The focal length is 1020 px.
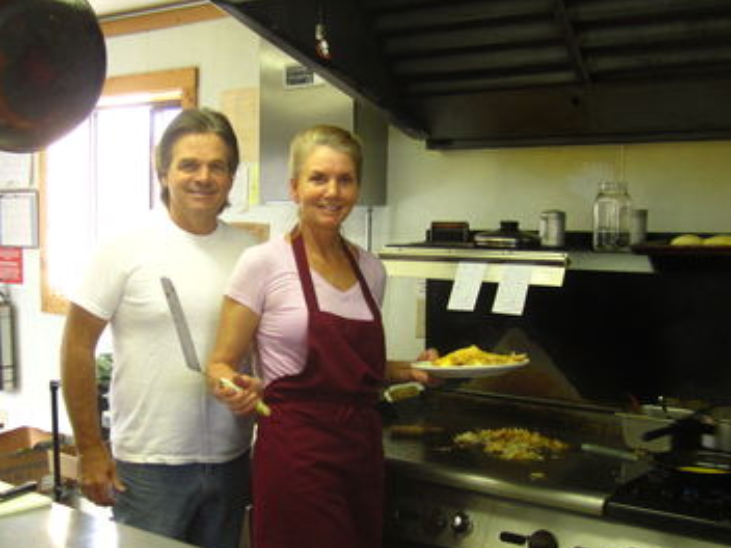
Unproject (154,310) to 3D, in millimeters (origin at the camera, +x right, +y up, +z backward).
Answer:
(-498, -85, -2364)

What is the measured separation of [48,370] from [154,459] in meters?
2.56

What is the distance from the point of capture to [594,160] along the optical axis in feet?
9.73

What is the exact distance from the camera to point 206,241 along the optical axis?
8.11ft

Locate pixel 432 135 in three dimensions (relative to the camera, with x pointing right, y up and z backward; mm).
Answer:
(202, 418, -3155)

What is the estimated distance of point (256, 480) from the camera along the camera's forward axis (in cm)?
233

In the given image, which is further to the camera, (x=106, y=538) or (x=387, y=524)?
(x=387, y=524)

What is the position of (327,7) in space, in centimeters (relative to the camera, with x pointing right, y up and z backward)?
(-10, 71, -274)

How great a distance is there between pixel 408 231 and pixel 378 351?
0.99m

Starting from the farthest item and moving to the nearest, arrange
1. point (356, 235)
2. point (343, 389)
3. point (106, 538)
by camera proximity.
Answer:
1. point (356, 235)
2. point (343, 389)
3. point (106, 538)

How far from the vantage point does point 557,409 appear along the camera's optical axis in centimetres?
295

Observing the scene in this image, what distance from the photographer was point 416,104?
311 centimetres

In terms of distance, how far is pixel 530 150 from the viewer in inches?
121

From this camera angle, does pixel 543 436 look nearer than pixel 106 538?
No

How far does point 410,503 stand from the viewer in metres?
2.51

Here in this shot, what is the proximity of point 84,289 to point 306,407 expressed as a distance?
2.00 feet

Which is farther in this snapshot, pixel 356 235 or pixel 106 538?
pixel 356 235

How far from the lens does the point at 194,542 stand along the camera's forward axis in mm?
2410

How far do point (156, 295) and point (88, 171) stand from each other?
2.39 meters

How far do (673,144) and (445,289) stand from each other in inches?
30.7

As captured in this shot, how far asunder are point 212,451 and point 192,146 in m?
0.72

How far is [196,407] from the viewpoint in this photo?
7.70ft

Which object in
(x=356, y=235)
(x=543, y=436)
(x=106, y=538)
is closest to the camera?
(x=106, y=538)
